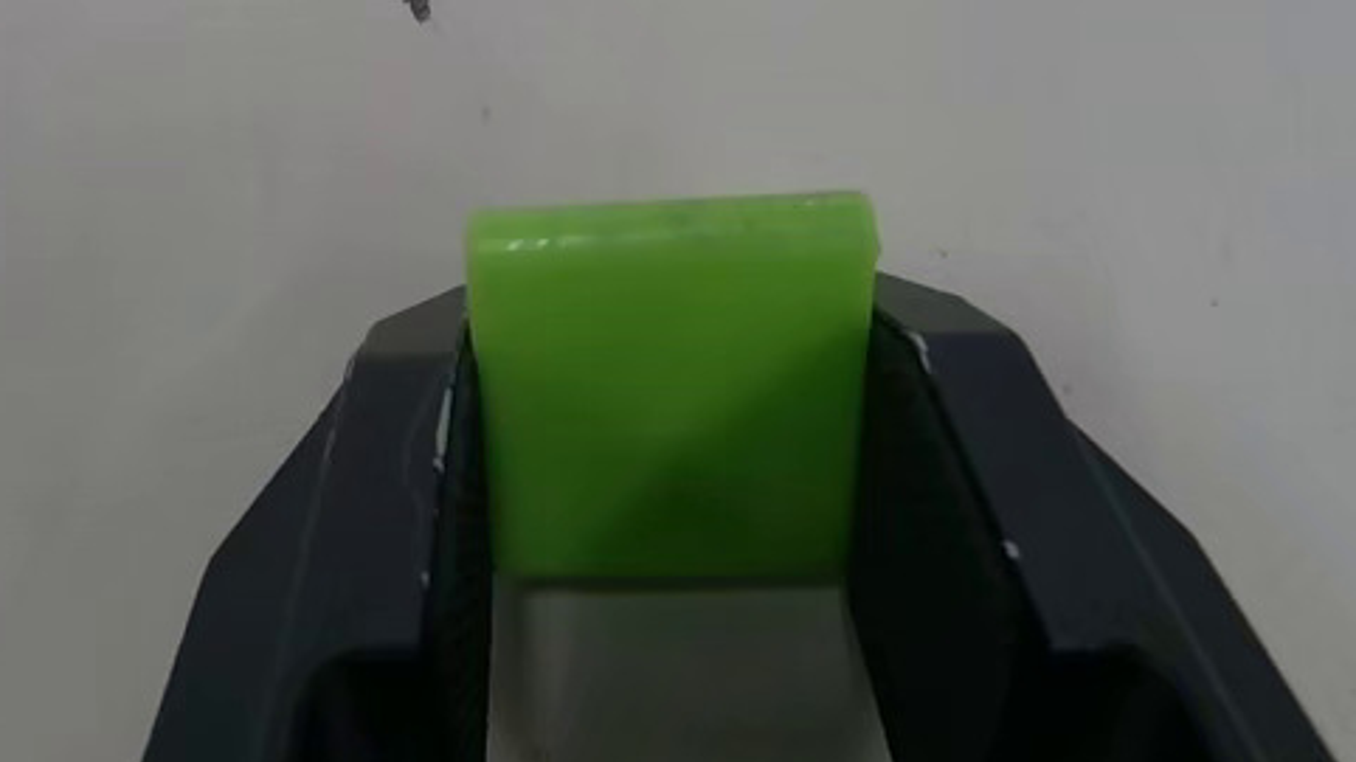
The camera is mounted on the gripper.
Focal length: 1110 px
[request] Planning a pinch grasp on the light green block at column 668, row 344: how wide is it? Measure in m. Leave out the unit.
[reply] 0.028
